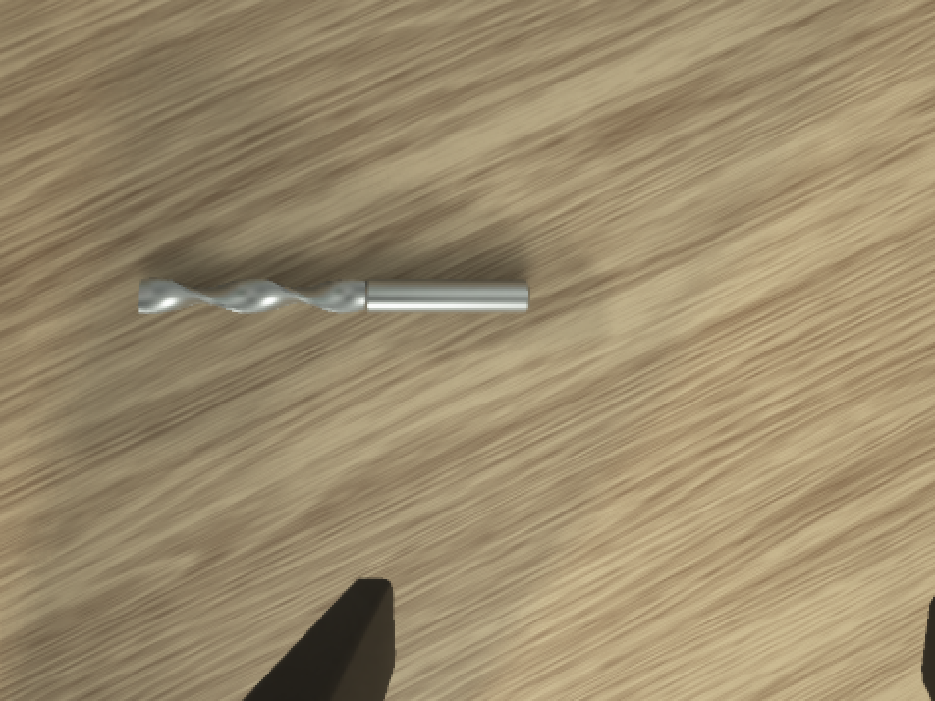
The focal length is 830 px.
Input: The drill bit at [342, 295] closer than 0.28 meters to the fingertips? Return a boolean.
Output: true
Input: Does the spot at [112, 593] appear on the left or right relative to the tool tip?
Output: left
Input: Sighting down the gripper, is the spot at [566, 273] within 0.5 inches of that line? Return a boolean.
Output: false
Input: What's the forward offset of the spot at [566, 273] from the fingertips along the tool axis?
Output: 11.0 centimeters
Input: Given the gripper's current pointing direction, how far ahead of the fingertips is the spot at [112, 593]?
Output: 9.0 centimeters
